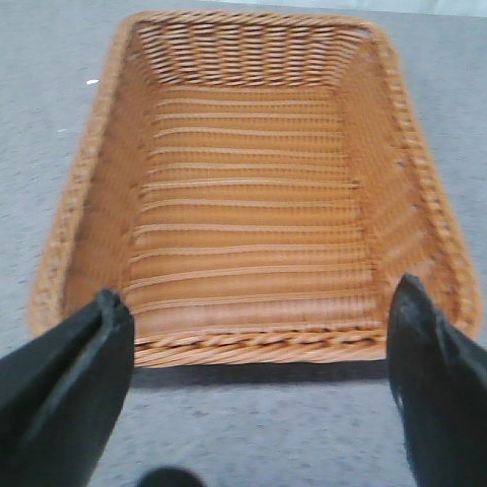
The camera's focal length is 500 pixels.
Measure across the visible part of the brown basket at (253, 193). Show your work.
Real size ~ 24.3 cm
Edges: (64, 191), (438, 182)
Apparent size = sqrt((438 - 64)**2 + (191 - 182)**2) = 374 px
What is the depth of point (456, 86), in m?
0.54
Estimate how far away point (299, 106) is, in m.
0.48
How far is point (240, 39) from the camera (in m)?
0.47
